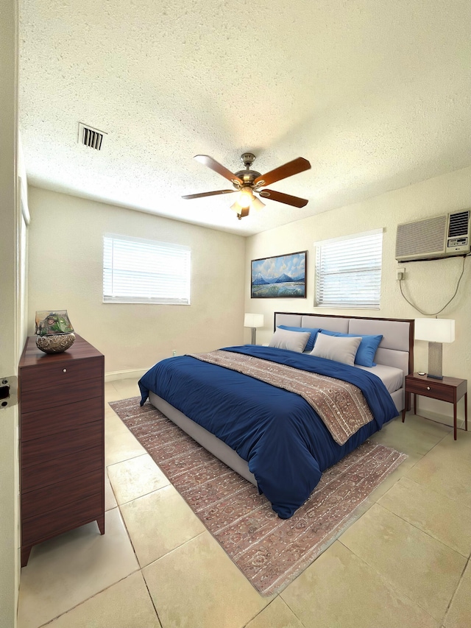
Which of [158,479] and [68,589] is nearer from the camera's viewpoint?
[68,589]

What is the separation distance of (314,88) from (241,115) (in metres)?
0.55

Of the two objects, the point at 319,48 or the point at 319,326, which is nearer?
the point at 319,48

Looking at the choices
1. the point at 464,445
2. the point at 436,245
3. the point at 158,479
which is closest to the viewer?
the point at 158,479

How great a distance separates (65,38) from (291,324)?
4004 mm

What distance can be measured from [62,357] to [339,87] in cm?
240

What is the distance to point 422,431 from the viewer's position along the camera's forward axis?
2.68 meters

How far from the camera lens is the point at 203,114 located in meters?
2.03

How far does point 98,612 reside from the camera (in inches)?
42.8

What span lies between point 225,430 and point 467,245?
9.69 ft

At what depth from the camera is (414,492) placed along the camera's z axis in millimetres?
1805

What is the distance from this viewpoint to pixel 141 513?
161 centimetres

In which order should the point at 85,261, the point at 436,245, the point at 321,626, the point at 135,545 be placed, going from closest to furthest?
1. the point at 321,626
2. the point at 135,545
3. the point at 436,245
4. the point at 85,261

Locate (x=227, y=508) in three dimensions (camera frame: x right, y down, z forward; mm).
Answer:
(-54, 1229, 1657)

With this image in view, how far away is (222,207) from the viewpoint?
3859 millimetres

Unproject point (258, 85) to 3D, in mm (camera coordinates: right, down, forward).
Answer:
(154, -1525, 1745)

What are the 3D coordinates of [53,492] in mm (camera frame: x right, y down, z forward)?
(-922, 902, 1326)

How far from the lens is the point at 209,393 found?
2227 millimetres

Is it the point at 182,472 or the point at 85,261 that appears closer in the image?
the point at 182,472

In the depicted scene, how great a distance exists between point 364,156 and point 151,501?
341 centimetres

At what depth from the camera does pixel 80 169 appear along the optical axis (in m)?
2.90

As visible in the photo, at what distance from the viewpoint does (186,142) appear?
237 cm

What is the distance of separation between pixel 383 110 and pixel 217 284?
3684 mm
